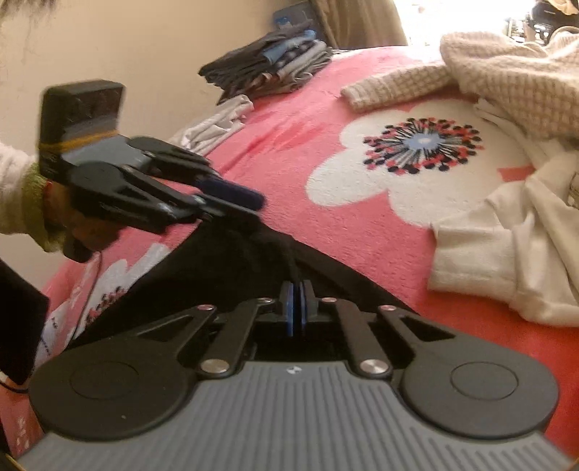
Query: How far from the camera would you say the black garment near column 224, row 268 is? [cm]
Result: It's 19.2 centimetres away.
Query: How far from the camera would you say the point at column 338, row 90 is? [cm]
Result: It's 45.9 centimetres away.
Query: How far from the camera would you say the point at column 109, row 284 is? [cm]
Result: It's 28.6 centimetres away.
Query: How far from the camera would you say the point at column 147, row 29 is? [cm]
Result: It's 86.7 centimetres away.
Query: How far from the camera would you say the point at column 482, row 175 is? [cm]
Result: It's 19.1 centimetres away.
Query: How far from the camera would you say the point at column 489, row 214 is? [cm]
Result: It's 15.2 centimetres away.
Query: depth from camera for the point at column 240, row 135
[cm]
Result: Estimated at 44.7 centimetres.
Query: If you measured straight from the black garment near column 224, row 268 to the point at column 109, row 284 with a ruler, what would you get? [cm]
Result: Somewhere around 21.7 centimetres.
